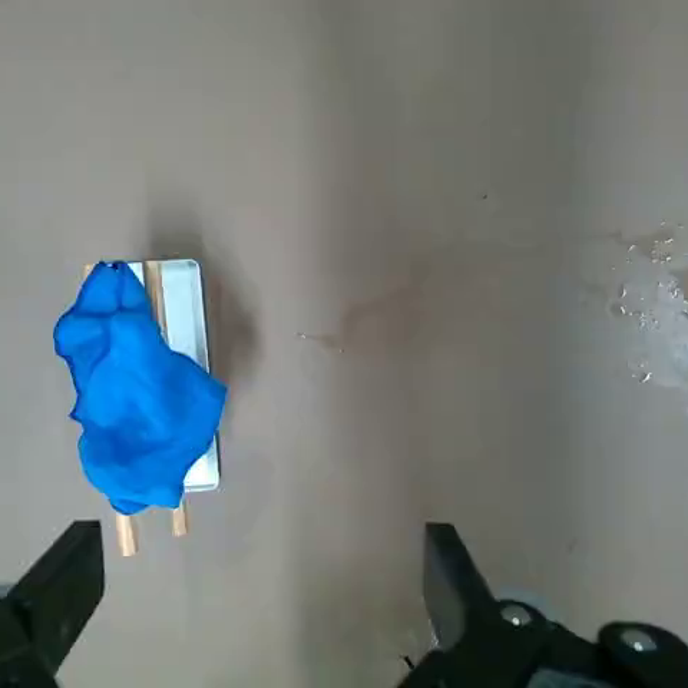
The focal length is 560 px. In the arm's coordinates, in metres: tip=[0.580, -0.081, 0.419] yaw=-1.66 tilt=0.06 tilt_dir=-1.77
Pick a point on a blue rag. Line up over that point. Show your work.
Blue rag: at (148, 407)
Spot straight below the gripper: (271, 346)
Offset right in the image ~ -0.092 m
Offset up in the image ~ -0.026 m
Image right, in the arm's axes = (cos(yaw), sin(yaw)) = (cos(-1.66), sin(-1.66)) = (-0.089, -0.996)
Image up, in the arm's axes = (-sin(yaw), cos(yaw)) = (0.996, -0.089)
Move = offset right * image right + offset up * image up = -0.092 * (-0.089, -0.996) + (-0.026) * (0.996, -0.089) = (-0.018, 0.094) m
Target = tip + move = (0.580, -0.081) + (-0.018, 0.094) = (0.562, 0.013) m
Length of the move = sqrt((-0.018)**2 + 0.094**2) = 0.096 m
Lined up already (within 0.02 m)? 0.096 >= 0.02, so no
